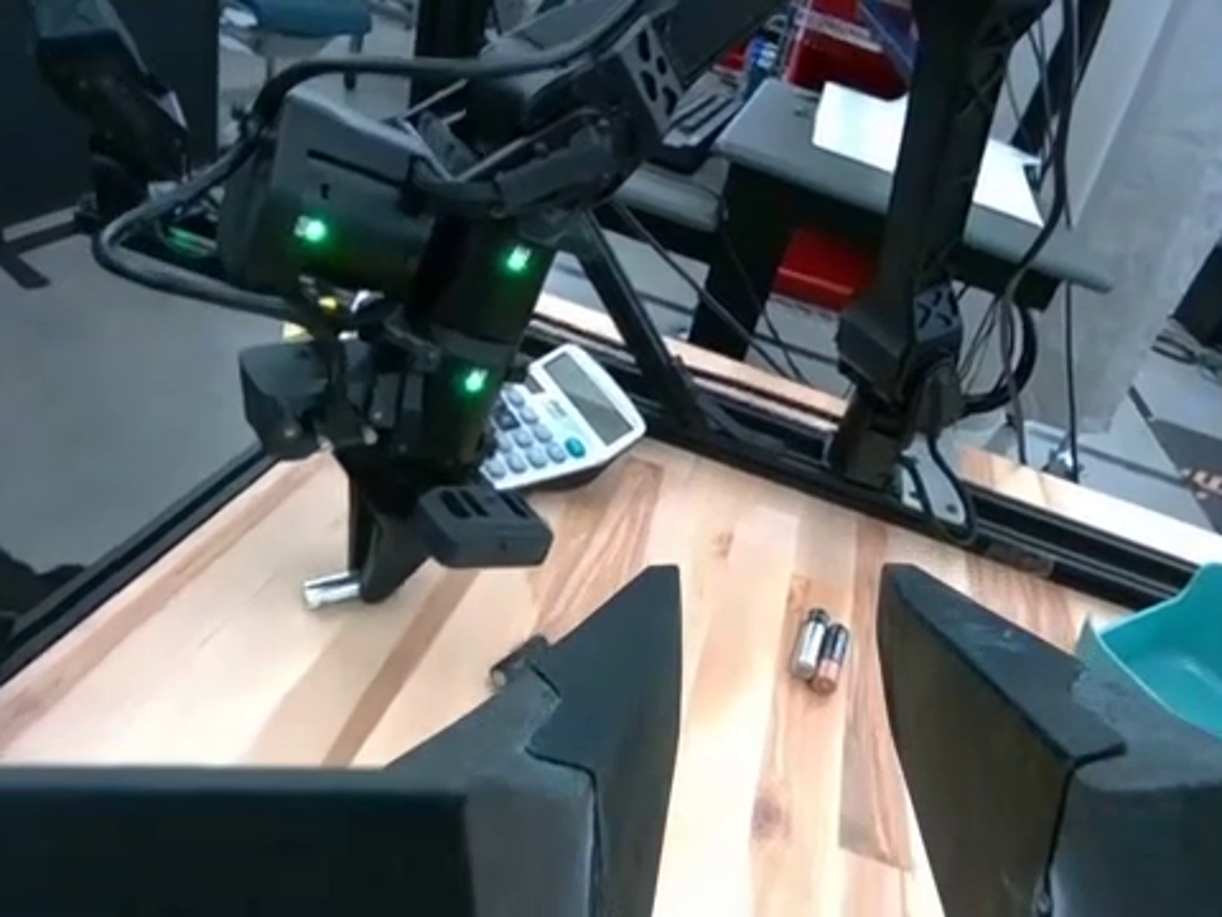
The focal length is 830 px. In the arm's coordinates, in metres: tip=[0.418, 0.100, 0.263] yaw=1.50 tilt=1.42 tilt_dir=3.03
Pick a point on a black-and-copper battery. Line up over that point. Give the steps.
Black-and-copper battery: at (815, 627)
Going straight down, the gripper lands: below the image
Gap right in the image ≈ 0.127 m
Gap up in the image ≈ 0.294 m
Image right, in the arm's axes = (cos(yaw), sin(yaw)) = (cos(1.50), sin(1.50)) = (0.071, 0.997)
Image up, in the arm's axes = (-sin(yaw), cos(yaw)) = (-0.997, 0.071)
Move = gap right · image right + gap up · image up = 0.127 · (0.071, 0.997) + 0.294 · (-0.997, 0.071) = (-0.284, 0.147) m
Goal = tip + move = (0.418, 0.100) + (-0.284, 0.147) = (0.134, 0.247) m
Length of the move = √((-0.284)² + 0.147²) = 0.320 m
Lined up before moving (within 0.02 m)? 0.320 ≥ 0.02, so no
